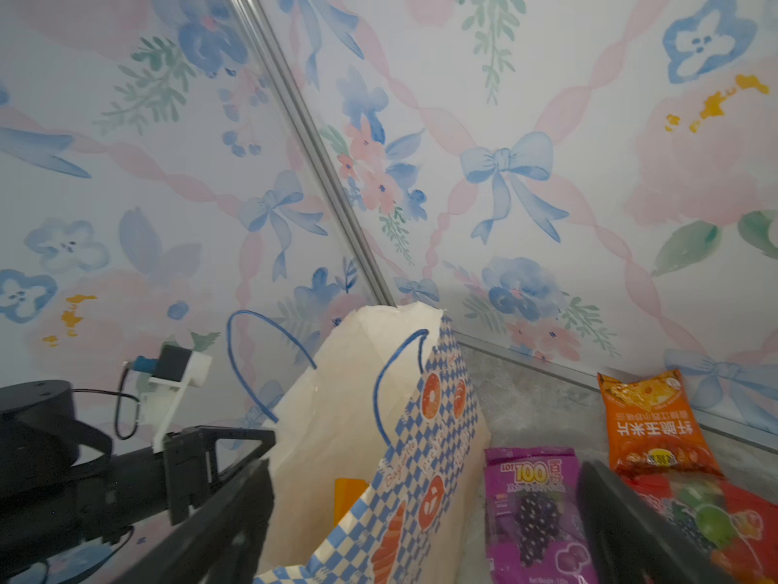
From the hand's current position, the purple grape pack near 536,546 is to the right.
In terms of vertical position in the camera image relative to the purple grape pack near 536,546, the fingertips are further up.
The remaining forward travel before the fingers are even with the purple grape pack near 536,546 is 16.0 centimeters.
